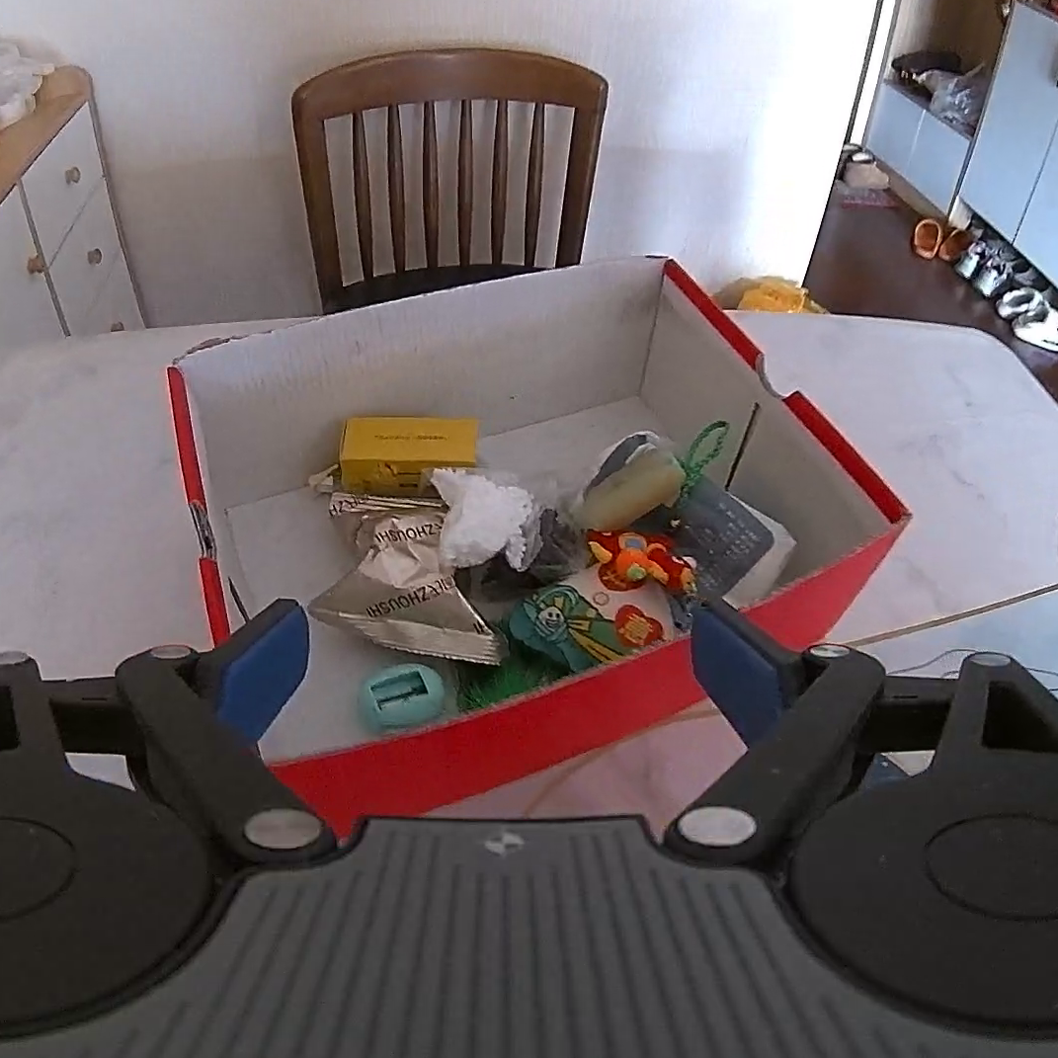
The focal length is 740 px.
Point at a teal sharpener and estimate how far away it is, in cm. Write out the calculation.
Pixel: (401, 694)
Edge pixels: (360, 707), (450, 686)
Apparent span = √((450 − 360)² + (707 − 686)²) = 92 px
Physical span ≈ 4.1 cm
Depth = focal length × physical span / apparent span = 740 × 4.1 / 92 = 33.0 cm
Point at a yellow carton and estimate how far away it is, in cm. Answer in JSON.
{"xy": [409, 453], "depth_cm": 37.5}
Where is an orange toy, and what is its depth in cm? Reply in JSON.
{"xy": [636, 555], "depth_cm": 32.6}
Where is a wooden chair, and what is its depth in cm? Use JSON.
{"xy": [464, 171], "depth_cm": 109.2}
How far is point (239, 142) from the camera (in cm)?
104.3
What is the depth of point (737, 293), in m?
1.413
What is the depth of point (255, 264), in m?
1.196
